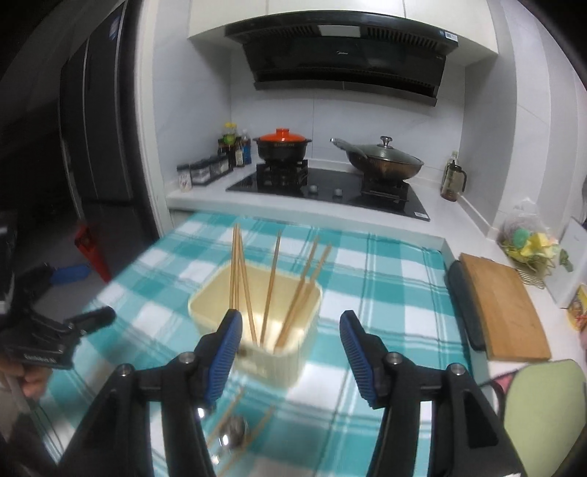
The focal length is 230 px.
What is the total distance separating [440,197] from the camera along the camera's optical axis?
0.861 m

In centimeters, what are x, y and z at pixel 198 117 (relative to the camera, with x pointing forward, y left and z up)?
(84.2, 42.4, 62.8)

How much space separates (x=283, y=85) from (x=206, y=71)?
389 mm

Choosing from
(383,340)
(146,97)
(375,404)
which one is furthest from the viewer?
(146,97)

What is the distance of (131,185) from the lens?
749 mm

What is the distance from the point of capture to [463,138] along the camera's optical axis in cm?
73.7

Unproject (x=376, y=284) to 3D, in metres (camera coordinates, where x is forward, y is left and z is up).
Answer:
(0.480, -0.194, -0.070)

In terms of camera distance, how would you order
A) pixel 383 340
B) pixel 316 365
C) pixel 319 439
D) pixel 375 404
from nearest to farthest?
pixel 375 404 → pixel 319 439 → pixel 316 365 → pixel 383 340

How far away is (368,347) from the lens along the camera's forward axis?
86 mm

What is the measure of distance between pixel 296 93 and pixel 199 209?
764 millimetres

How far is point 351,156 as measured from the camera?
29.74 inches

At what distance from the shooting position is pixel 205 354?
0.265 feet

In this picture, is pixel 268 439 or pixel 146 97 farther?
pixel 146 97

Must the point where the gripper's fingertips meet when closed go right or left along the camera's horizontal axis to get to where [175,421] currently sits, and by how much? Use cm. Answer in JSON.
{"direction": "left", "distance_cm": 3.6}

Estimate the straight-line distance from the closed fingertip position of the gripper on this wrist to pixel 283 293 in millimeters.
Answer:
216

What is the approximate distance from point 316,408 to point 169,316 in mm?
325

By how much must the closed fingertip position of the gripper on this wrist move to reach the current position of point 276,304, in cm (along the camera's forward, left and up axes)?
(23.2, 2.3, -4.6)

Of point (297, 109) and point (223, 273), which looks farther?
point (297, 109)

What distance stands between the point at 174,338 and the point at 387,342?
390 millimetres

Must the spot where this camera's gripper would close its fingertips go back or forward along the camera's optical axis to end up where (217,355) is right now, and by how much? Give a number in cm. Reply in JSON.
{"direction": "back", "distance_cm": 4.8}

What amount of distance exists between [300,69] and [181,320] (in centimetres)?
104.2

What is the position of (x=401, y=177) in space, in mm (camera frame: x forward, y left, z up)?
(706, -400, 276)

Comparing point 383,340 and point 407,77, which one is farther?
point 407,77

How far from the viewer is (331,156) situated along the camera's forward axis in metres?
1.081

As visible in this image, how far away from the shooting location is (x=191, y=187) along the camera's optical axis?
84.5 cm

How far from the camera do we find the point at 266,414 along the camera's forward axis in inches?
10.30

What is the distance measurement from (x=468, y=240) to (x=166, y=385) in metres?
0.778
